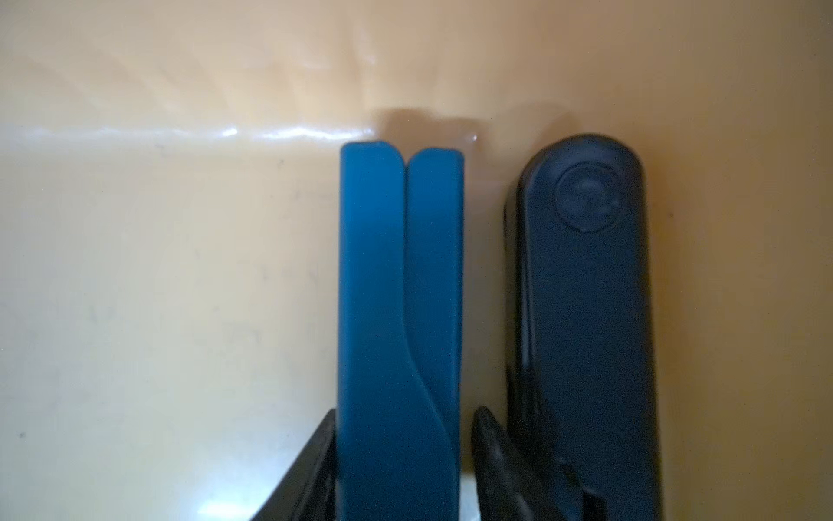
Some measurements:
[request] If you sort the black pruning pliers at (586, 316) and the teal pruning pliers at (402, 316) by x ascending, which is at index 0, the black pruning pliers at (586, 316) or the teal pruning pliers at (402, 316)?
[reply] the teal pruning pliers
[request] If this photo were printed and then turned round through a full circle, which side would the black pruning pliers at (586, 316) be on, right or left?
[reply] right
